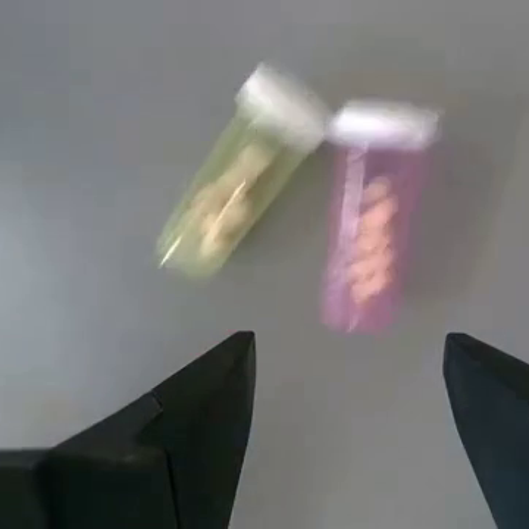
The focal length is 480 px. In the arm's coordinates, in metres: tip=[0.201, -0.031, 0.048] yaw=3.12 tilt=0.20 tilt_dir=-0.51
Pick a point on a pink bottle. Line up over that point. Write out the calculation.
Pink bottle: pixel (371, 234)
Spot straight below the gripper: (368, 279)
Offset right in the image ≈ 0.001 m
Offset up in the image ≈ 0.016 m
Image right, in the arm's axes = (cos(yaw), sin(yaw)) = (cos(3.12), sin(3.12)) = (-1.000, 0.022)
Image up, in the arm's axes = (-sin(yaw), cos(yaw)) = (-0.022, -1.000)
Move = offset right · image right + offset up · image up = 0.001 · (-1.000, 0.022) + 0.016 · (-0.022, -1.000) = (-0.001, -0.016) m
Goal = tip + move = (0.201, -0.031) + (-0.001, -0.016) = (0.200, -0.047) m
Length of the move = √((-0.001)² + (-0.016)²) = 0.016 m
Lined up before moving (within 0.02 m)? 0.016 < 0.02, so yes
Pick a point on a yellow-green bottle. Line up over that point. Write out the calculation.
Yellow-green bottle: pixel (231, 185)
Spot straight below the gripper: (368, 279)
Offset right in the image ≈ -0.044 m
Offset up in the image ≈ 0.033 m
Image right, in the arm's axes = (cos(yaw), sin(yaw)) = (cos(3.12), sin(3.12)) = (-1.000, 0.022)
Image up, in the arm's axes = (-sin(yaw), cos(yaw)) = (-0.022, -1.000)
Move = offset right · image right + offset up · image up = -0.044 · (-1.000, 0.022) + 0.033 · (-0.022, -1.000) = (0.043, -0.034) m
Goal = tip + move = (0.201, -0.031) + (0.043, -0.034) = (0.244, -0.065) m
Length of the move = √(0.043² + (-0.034)²) = 0.055 m
Lined up before moving (within 0.02 m)? 0.055 ≥ 0.02, so no
